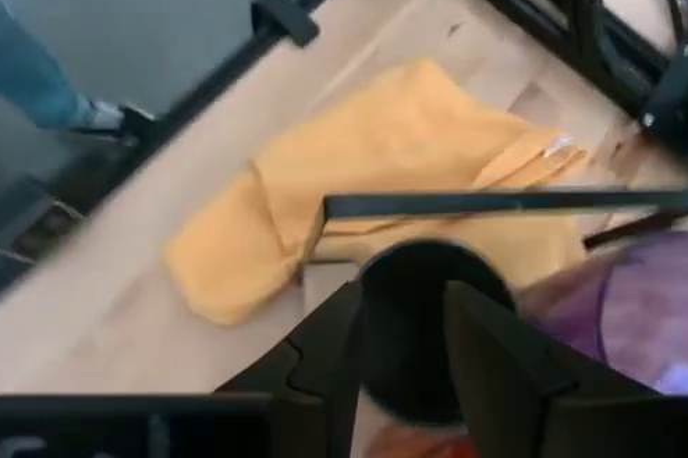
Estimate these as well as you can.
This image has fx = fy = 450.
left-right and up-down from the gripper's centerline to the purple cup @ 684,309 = 116 mm right and 40 mm down
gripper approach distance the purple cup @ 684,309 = 60 mm
